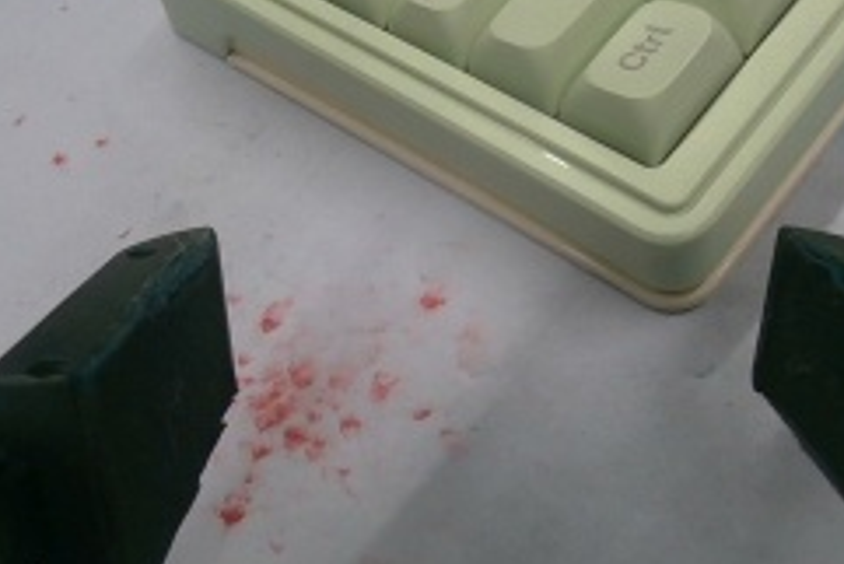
- Quick check: the Ctrl key located at (653, 78) wider than 50 millimetres?
- no
- what depth is the keyboard at
No need to be exact. Write numbers in words.
- one hundred ten millimetres
